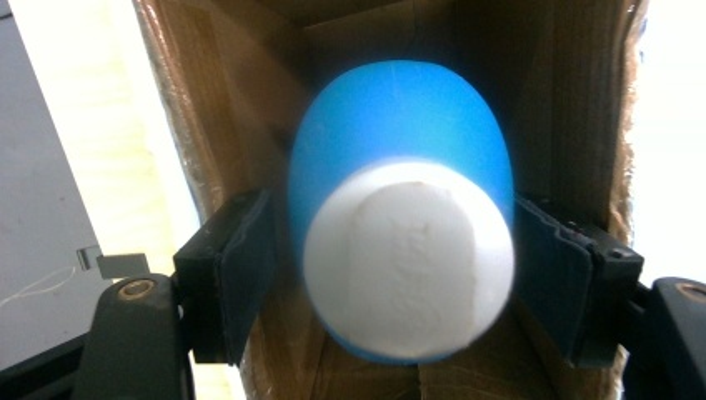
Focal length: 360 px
Input: Length of the straight line joining the surface at <595, 65> and the surface at <631, 69>? Use meters.
Output: 0.011 m
Input: How far back from the surface at <263, 147> is the surface at <170, 224> along the optical axis? Use meters.
Output: 0.160 m
Input: Kindly provide the distance between the surface at <130, 252> and the surface at <174, 244>. Use meters.
Output: 0.045 m
Input: Depth to the surface at <631, 69>, please. Use meters.
Output: 0.072 m
Input: Estimate the distance between the camera and the surface at <130, 252>. Use meters.
Output: 0.306 m
